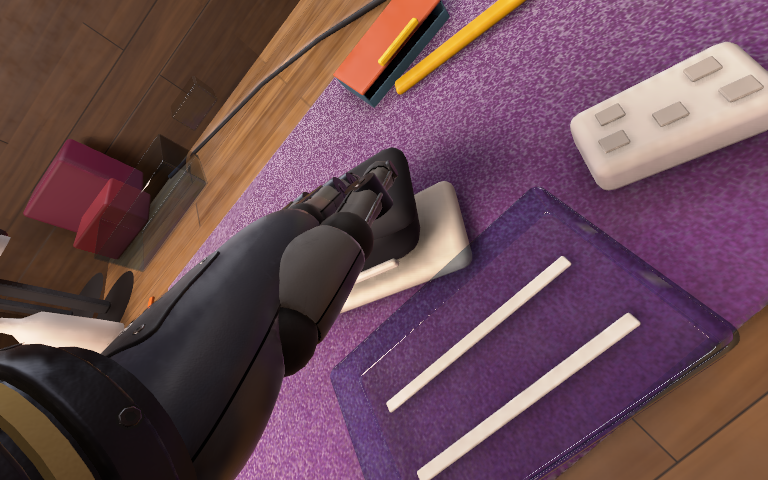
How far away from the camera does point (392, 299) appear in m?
0.43

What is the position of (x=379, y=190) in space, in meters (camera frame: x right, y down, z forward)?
(-0.002, -0.022, 0.153)

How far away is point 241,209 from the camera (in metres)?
0.79

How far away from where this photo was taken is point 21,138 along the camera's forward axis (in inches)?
52.55

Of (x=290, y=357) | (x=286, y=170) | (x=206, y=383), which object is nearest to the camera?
(x=206, y=383)

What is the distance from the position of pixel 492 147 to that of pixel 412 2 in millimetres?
365

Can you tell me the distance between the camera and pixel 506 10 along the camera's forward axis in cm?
49.0

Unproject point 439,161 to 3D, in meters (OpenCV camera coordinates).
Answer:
(0.078, -0.110, 0.474)

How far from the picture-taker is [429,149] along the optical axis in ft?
1.62

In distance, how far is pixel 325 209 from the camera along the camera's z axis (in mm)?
152

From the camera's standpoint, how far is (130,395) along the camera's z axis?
60 millimetres

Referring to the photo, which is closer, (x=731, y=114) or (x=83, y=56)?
(x=731, y=114)

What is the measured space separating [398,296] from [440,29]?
0.47m

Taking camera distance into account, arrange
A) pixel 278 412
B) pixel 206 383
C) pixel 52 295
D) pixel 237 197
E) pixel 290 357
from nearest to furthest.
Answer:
pixel 206 383 → pixel 290 357 → pixel 278 412 → pixel 237 197 → pixel 52 295

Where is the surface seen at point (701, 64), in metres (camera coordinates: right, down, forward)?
(0.260, -0.144, 0.277)

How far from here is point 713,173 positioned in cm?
28.4

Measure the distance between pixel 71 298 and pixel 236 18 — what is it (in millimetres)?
1229

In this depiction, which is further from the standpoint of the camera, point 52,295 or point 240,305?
point 52,295

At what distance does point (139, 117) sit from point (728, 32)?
1.84 m

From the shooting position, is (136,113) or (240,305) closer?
(240,305)

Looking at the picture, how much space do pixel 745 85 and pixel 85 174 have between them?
1734 mm

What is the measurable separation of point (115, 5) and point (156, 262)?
1.00 metres

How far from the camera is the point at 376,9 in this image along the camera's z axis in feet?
2.60
